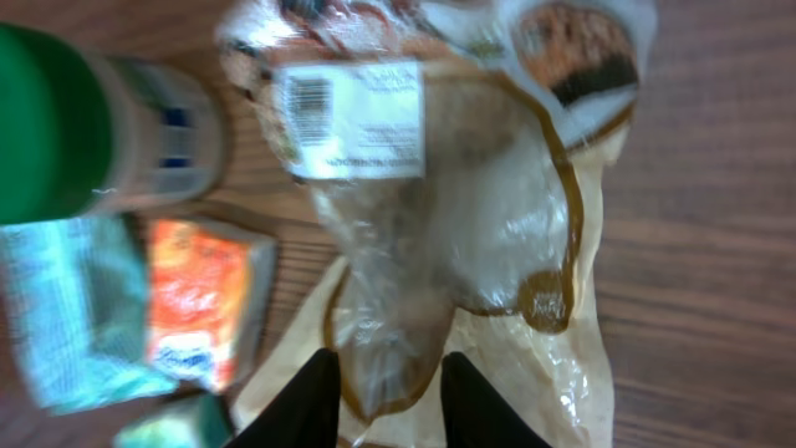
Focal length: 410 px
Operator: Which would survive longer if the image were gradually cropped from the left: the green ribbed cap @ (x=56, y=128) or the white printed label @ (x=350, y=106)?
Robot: the white printed label
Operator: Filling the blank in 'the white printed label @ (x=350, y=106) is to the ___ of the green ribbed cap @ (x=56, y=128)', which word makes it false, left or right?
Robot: left
